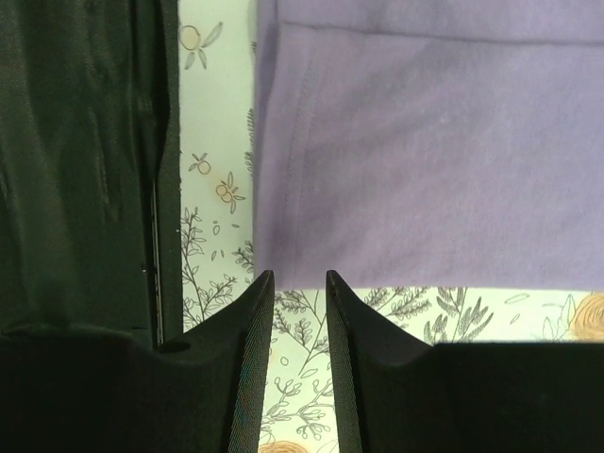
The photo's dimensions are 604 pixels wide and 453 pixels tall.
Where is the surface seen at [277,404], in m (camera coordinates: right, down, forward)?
(-0.015, 0.107, 0.228)

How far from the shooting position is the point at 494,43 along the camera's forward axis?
146mm

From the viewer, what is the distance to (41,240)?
18.0 cm

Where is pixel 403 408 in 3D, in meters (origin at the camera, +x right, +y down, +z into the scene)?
(0.013, 0.022, 0.046)

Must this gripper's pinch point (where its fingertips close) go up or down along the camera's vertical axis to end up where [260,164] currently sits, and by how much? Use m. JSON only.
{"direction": "up", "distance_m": 0.048}

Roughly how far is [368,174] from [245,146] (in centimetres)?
5.6

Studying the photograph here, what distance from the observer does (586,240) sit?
0.597ft

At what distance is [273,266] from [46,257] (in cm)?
11.4

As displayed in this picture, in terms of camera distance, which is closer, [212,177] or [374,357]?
[374,357]

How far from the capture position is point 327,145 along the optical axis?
16.1 centimetres

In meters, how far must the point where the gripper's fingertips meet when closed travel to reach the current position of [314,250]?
0.036

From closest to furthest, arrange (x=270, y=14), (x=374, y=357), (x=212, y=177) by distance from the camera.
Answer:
(x=374, y=357), (x=270, y=14), (x=212, y=177)

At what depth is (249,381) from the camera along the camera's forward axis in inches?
3.27

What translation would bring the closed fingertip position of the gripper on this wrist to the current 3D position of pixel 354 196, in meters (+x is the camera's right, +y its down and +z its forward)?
(0.025, -0.035, 0.023)

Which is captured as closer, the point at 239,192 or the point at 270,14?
the point at 270,14

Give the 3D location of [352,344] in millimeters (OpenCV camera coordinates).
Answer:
(11, 24, 78)

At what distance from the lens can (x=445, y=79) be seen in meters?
0.150

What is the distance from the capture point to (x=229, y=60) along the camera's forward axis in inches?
5.83

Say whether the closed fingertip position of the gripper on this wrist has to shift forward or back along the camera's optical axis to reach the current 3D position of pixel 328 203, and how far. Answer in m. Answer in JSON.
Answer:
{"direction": "forward", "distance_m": 0.023}

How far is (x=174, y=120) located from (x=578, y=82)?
171 millimetres

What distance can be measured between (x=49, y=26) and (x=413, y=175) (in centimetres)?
16.0

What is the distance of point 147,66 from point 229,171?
0.175 feet

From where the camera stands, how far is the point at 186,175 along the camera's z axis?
16.8 cm

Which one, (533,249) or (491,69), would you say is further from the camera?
(533,249)

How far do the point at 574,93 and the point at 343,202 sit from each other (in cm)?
10.7

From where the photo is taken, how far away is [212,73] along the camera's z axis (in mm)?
150

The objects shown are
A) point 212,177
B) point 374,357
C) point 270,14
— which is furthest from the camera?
point 212,177
